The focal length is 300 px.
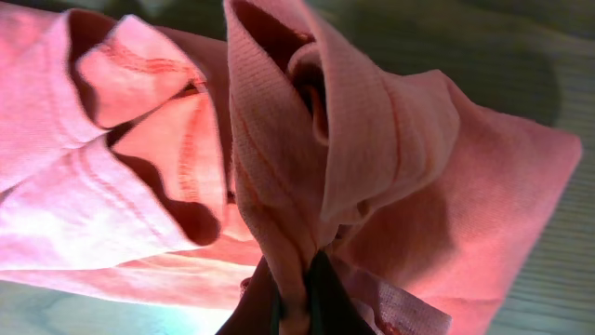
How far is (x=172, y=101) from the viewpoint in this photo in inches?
5.10

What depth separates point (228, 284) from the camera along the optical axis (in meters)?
0.188

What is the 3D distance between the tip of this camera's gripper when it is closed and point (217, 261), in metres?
0.095

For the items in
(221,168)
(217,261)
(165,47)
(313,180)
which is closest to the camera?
(313,180)

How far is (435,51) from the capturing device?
5.81 inches

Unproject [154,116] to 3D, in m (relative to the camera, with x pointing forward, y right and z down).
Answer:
(0.131, -0.061, -0.021)

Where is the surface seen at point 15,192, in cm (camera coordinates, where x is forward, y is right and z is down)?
(13.9, -13.0, 1.2)

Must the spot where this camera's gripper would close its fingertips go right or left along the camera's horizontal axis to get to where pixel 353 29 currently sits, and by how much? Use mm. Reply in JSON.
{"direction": "right", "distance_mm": 29}

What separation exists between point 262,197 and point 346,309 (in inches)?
1.37

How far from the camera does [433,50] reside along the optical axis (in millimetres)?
147

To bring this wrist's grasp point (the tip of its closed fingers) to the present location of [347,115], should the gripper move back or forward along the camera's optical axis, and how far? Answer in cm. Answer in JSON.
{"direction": "back", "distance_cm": 1.8}

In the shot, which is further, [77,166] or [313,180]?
[77,166]

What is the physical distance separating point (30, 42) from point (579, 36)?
24.7cm

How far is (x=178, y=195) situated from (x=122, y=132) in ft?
0.122

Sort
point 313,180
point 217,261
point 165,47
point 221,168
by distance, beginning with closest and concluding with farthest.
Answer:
point 313,180 → point 165,47 → point 221,168 → point 217,261

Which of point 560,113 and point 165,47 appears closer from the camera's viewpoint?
point 165,47

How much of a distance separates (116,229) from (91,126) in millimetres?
52

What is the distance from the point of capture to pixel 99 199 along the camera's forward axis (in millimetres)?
136

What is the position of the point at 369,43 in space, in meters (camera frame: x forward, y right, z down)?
(0.147, 0.037, -0.060)

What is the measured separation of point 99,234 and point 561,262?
26.7 centimetres

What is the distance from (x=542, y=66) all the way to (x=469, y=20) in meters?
0.045

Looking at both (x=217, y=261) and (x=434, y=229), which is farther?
(x=217, y=261)

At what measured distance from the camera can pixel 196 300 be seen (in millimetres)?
196

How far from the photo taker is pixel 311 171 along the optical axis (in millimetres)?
83

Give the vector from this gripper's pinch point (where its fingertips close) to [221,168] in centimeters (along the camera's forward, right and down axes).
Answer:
(4.2, -3.3, -3.4)

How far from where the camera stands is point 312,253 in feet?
0.275

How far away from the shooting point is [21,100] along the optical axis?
0.122m
